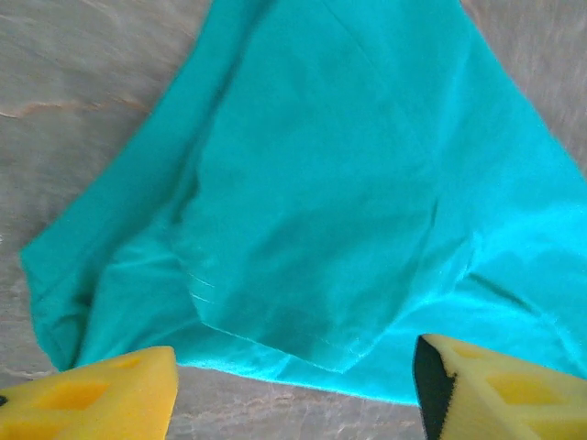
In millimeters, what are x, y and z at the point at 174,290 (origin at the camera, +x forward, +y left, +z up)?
(163, 52, -31)

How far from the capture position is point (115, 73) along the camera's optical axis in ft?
0.438

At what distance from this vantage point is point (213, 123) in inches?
5.82

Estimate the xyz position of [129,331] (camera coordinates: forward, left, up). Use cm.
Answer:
(15.7, 7.0, -4.8)

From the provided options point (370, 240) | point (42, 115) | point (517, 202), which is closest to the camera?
point (42, 115)

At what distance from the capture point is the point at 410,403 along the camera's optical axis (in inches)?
10.15

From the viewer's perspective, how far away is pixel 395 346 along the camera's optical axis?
0.775ft

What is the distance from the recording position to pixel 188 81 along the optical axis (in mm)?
142

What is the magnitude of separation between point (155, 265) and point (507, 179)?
20.7cm

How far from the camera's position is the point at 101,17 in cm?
12.7

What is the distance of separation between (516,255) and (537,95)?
0.109 metres

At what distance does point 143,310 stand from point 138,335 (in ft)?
0.038

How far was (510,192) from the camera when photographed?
22.3cm

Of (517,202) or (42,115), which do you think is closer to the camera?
(42,115)

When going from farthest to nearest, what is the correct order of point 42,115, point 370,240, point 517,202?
point 517,202
point 370,240
point 42,115

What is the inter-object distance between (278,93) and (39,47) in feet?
0.288

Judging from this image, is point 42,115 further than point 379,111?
No

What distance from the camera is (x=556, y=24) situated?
215 mm

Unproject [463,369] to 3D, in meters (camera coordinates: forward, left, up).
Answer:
(0.068, -0.033, -0.028)

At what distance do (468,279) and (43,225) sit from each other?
9.56 inches

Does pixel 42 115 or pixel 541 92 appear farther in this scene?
pixel 541 92

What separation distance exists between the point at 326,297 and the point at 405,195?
71mm

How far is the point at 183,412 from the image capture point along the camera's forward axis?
0.191 meters
